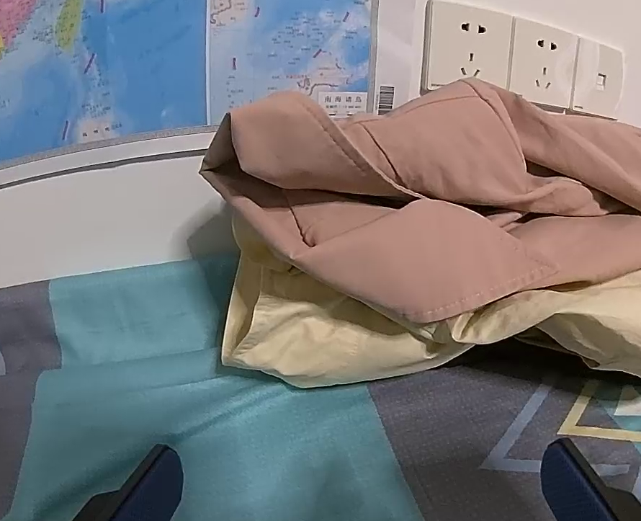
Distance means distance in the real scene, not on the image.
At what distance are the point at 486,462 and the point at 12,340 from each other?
0.408m

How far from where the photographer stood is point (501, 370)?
1.025 ft

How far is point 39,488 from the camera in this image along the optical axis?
8.11 inches

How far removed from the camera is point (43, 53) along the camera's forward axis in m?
0.279

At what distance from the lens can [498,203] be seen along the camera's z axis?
24.7 centimetres

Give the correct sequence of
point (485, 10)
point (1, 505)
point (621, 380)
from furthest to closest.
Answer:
point (485, 10) > point (621, 380) > point (1, 505)

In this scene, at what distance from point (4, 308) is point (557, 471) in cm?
43.1

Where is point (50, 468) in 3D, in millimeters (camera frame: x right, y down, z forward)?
(-174, 121, 221)

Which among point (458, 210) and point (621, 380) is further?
point (621, 380)

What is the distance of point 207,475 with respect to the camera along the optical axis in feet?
0.746

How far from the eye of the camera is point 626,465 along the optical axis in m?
0.218

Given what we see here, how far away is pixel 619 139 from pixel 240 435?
340mm

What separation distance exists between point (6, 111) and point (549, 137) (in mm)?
410

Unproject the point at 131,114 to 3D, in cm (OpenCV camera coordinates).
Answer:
(-15.1, -12.1, 32.4)

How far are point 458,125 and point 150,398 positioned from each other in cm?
26.1

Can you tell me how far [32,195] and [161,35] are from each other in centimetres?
16.9

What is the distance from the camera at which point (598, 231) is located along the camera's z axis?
0.244 m

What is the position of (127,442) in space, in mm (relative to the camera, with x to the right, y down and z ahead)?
(-123, 109, 245)

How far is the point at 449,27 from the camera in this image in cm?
34.2

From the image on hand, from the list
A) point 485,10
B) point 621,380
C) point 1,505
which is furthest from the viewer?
point 485,10

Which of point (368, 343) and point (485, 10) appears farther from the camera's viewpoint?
point (485, 10)

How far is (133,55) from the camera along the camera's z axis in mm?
304
